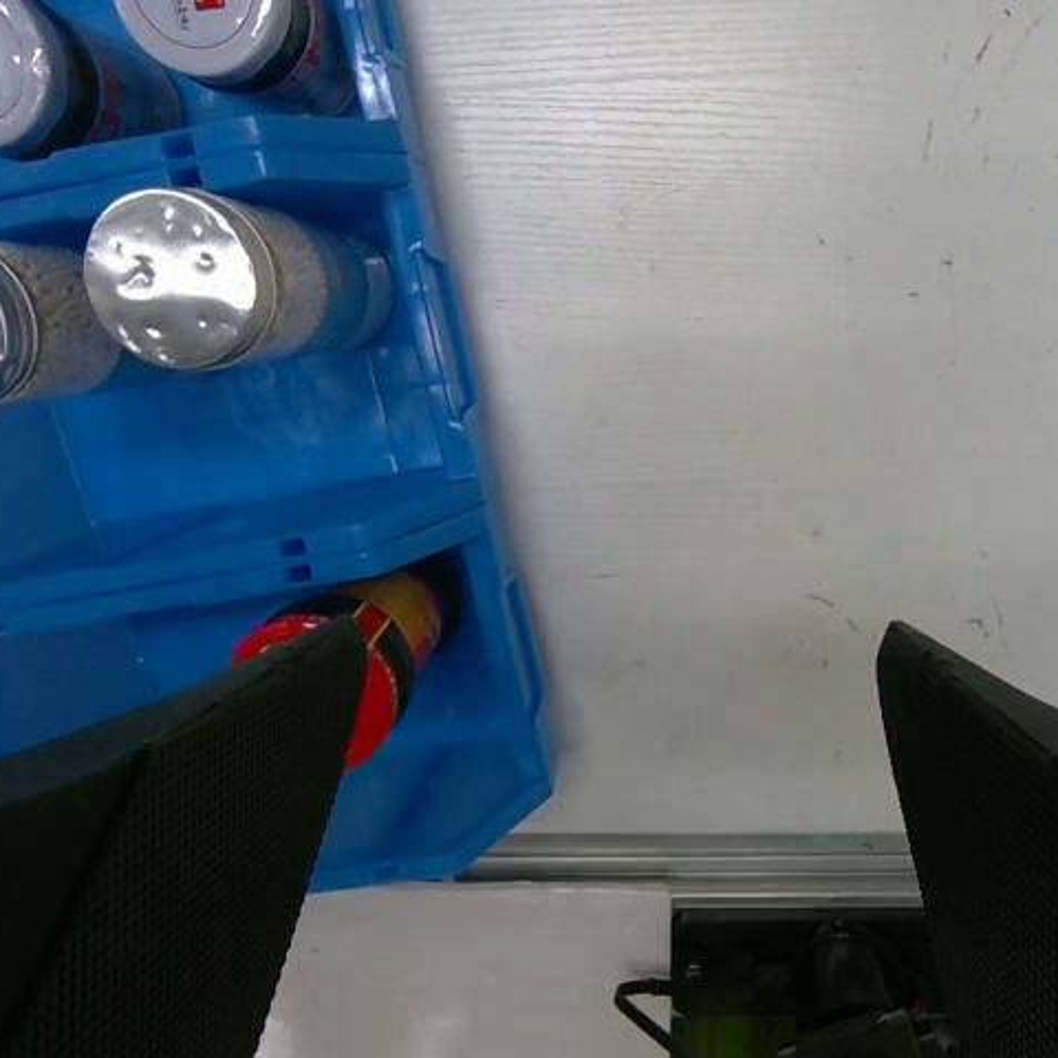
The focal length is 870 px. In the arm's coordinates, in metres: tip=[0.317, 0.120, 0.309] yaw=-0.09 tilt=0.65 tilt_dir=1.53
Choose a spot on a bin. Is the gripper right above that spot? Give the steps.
Bin: pixel (446, 400)
Spot straight below the gripper: (664, 438)
Error right in the picture: about -0.096 m
Error up in the picture: about 0.022 m
Picture right, in the arm's axes = (cos(yaw), sin(yaw)) = (cos(-0.09), sin(-0.09)) = (0.996, -0.090)
Picture up, in the arm's axes = (-sin(yaw), cos(yaw)) = (0.090, 0.996)
Move = error right * picture right + error up * picture up = -0.096 * (0.996, -0.090) + 0.022 * (0.090, 0.996) = (-0.094, 0.031) m
Goal = tip + move = (0.317, 0.120) + (-0.094, 0.031) = (0.223, 0.151) m
Distance to move = sqrt((-0.094)^2 + 0.031^2) = 0.099 m
Lined up (within 0.02 m)? 0.099 >= 0.02, so no
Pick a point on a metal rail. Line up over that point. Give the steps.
Metal rail: pixel (679, 858)
Spot straight below the gripper: (664, 438)
Error right in the picture: about 0.011 m
Error up in the picture: about -0.248 m
Picture right, in the arm's axes = (cos(yaw), sin(yaw)) = (cos(-0.09), sin(-0.09)) = (0.996, -0.090)
Picture up, in the arm's axes = (-sin(yaw), cos(yaw)) = (0.090, 0.996)
Move = error right * picture right + error up * picture up = 0.011 * (0.996, -0.090) + (-0.248) * (0.090, 0.996) = (-0.011, -0.248) m
Goal = tip + move = (0.317, 0.120) + (-0.011, -0.248) = (0.306, -0.128) m
Distance to move = sqrt((-0.011)^2 + (-0.248)^2) = 0.248 m
Lined up already (within 0.02 m)? 0.248 >= 0.02, so no
